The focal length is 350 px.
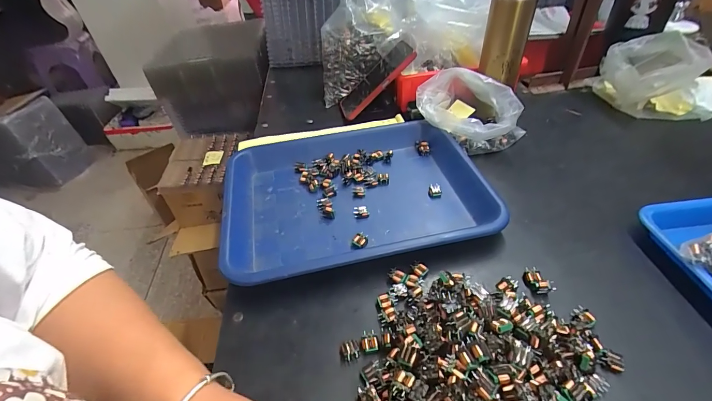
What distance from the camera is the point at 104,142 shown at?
1810 mm

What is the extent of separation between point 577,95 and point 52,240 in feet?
2.63

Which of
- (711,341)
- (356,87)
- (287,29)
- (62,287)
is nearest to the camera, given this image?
(62,287)

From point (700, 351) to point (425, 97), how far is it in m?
0.42

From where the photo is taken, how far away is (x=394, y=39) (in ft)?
2.06

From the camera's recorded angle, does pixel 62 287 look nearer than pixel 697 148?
Yes

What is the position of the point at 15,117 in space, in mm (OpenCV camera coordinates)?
(-1408, -342, 1434)

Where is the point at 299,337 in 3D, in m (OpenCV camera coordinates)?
(-0.056, 0.136, 0.345)

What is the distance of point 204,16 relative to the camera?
2236 millimetres

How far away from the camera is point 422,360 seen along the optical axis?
0.29 m

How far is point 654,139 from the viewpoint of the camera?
1.823 ft

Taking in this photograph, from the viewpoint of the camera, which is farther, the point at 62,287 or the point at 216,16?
the point at 216,16

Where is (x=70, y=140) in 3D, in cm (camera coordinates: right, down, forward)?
(-131.6, -27.7, 159.5)

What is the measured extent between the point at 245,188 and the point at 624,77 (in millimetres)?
638

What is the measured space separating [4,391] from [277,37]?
0.83m

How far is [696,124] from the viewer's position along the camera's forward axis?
0.57 m

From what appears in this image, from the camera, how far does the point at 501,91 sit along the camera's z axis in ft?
1.66

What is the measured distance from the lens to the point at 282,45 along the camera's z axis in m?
0.84

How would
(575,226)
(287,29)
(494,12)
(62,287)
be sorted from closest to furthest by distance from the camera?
(62,287) → (575,226) → (494,12) → (287,29)

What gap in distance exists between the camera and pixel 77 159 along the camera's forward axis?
1748 millimetres

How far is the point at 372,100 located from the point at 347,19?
0.17 metres

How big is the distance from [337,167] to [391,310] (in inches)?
9.61

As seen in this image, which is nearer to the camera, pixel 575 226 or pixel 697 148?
pixel 575 226
